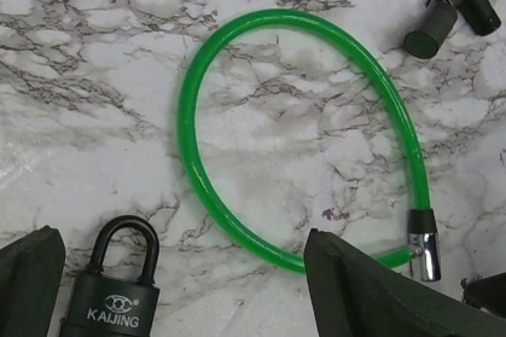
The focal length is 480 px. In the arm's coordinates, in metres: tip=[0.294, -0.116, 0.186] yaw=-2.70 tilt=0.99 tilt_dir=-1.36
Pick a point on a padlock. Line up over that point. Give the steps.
Padlock: at (109, 298)
Going straight down, the gripper lands at: (109, 231)
Gap right in the picture ≈ 0.000 m
Gap up in the picture ≈ -0.041 m
Picture right, in the arm's axes = (cos(yaw), sin(yaw)) = (cos(-2.70), sin(-2.70)) = (-0.904, -0.427)
Picture up, in the arm's axes = (-sin(yaw), cos(yaw)) = (0.427, -0.904)
Move = gap right × picture right + gap up × picture up = 0.000 × (-0.904, -0.427) + (-0.041) × (0.427, -0.904) = (-0.018, 0.037) m
Goal = tip + move = (0.294, -0.116) + (-0.018, 0.037) = (0.276, -0.079) m
Distance to move = √((-0.018)² + 0.037²) = 0.041 m
Lined up to begin with (within 0.02 m)? 0.041 ≥ 0.02, so no
